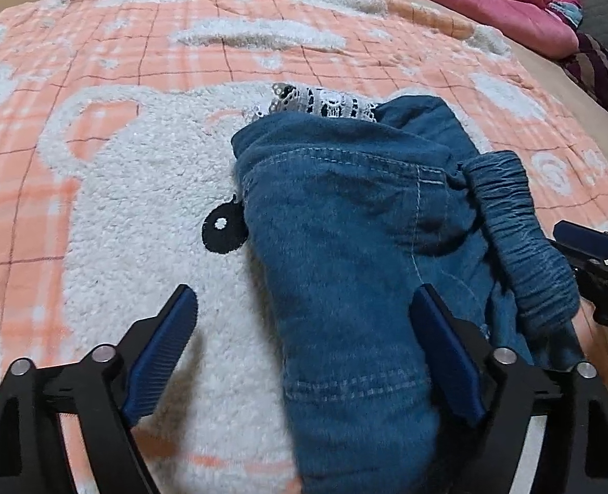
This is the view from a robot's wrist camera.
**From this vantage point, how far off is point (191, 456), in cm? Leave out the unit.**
10.6

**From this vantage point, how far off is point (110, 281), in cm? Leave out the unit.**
13.5

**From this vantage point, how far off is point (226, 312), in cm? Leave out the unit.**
14.3

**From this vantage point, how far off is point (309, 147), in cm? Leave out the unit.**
12.7

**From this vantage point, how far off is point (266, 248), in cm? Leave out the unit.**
11.1

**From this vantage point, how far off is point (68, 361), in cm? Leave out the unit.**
11.0

